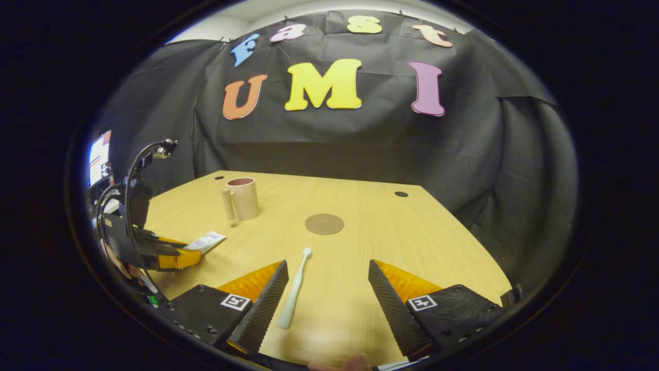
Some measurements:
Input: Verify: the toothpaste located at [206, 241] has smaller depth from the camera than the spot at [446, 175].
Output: Yep
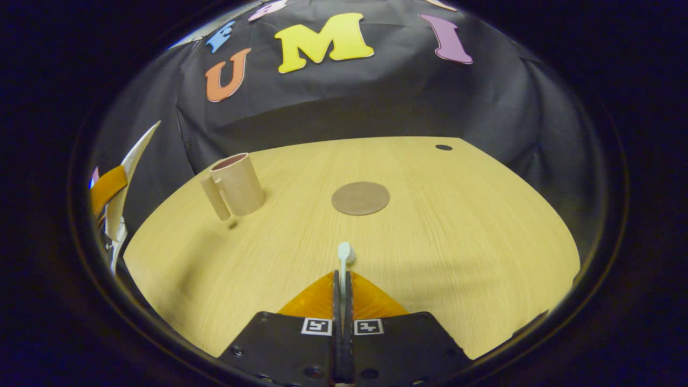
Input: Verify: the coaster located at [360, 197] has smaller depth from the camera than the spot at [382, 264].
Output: Nope
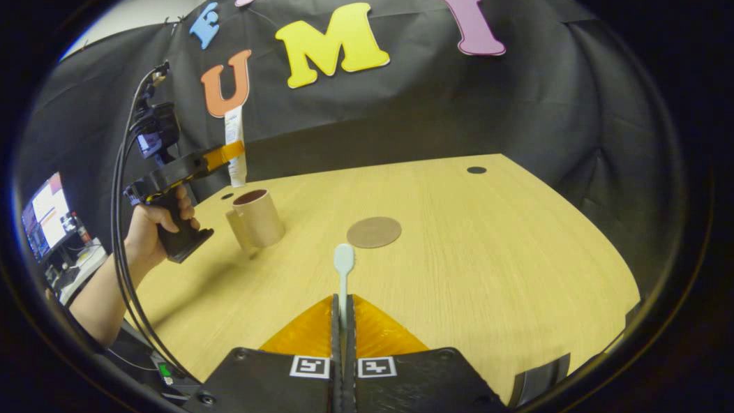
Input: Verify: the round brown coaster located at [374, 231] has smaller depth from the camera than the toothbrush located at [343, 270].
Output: Nope
